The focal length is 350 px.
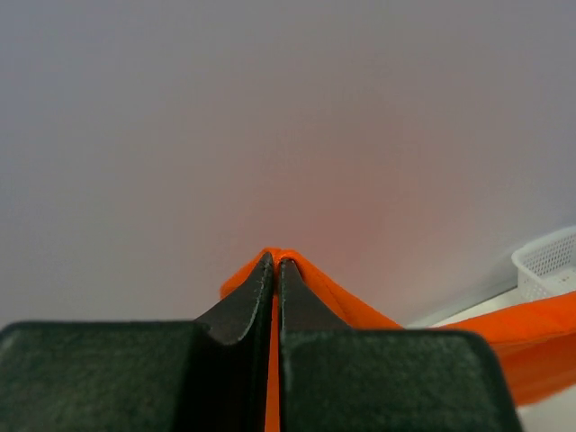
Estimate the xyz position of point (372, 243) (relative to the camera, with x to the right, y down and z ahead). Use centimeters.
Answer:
(12.0, 3.8, 54.0)

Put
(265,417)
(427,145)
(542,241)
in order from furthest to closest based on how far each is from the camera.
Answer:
(542,241), (427,145), (265,417)

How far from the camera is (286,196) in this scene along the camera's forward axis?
426mm

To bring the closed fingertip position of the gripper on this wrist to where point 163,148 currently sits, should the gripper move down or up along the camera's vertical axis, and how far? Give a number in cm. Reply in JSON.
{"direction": "up", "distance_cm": 9.1}

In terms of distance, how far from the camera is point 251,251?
17.72 inches

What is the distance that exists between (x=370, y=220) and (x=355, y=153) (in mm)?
119

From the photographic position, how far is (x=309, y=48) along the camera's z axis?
1.107ft

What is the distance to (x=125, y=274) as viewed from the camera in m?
0.394

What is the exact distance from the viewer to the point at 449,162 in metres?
0.511

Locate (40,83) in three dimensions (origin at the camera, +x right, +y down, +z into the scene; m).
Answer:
(-0.197, -0.105, 0.269)

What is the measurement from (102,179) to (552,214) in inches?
32.79

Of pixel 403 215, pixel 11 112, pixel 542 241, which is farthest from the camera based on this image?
pixel 542 241

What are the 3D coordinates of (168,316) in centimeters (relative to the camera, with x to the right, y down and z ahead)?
(-16.3, 12.7, 45.6)

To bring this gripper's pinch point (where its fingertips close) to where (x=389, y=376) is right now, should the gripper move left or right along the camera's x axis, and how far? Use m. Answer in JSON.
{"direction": "right", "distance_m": 0.017}

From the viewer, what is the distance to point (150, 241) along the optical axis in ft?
1.259

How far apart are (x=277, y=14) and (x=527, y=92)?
1.306ft

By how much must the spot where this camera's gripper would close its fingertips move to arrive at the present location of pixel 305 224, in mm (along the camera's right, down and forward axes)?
(23, -17, 314)

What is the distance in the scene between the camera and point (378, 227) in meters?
0.524

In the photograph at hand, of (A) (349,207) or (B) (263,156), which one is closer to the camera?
(B) (263,156)

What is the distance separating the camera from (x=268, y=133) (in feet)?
1.214

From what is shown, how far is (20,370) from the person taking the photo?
0.031 m

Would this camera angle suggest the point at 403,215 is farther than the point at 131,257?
Yes

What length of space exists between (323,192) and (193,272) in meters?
0.190

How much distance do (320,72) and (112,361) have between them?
1.197 feet

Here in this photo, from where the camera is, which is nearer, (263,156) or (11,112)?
(11,112)

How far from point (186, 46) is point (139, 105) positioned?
0.215ft

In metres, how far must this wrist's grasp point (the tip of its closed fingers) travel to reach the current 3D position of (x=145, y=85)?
0.237
